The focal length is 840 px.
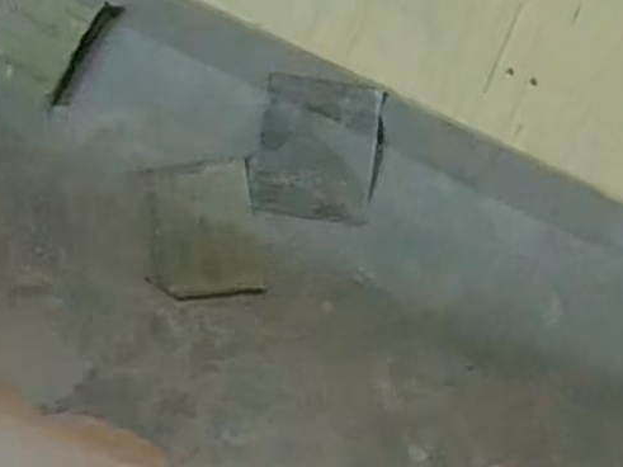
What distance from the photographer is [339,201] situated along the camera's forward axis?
0.820 metres

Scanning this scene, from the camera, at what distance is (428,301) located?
0.818 metres

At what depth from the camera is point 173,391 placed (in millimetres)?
793

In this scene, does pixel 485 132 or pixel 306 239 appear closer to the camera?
pixel 485 132

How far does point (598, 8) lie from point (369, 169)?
25.3cm

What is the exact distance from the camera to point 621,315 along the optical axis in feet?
2.667

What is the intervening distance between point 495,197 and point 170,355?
13.65 inches

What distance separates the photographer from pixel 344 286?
818 millimetres

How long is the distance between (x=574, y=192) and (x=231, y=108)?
340 mm

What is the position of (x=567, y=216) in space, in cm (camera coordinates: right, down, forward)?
(24.7, -1.7, 80.4)

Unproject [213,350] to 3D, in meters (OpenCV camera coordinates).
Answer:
(-0.093, 0.112, 0.805)

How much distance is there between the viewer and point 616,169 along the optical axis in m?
0.733

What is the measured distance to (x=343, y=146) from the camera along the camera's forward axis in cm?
82.0

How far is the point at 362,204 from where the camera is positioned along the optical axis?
2.689 feet

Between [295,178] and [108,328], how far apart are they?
22.7 cm

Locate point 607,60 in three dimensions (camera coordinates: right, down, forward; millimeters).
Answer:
(261, -153, 736)

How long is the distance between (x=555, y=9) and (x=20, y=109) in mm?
510

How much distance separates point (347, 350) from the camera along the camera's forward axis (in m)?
0.816

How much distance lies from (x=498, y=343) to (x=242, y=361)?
24.8 centimetres
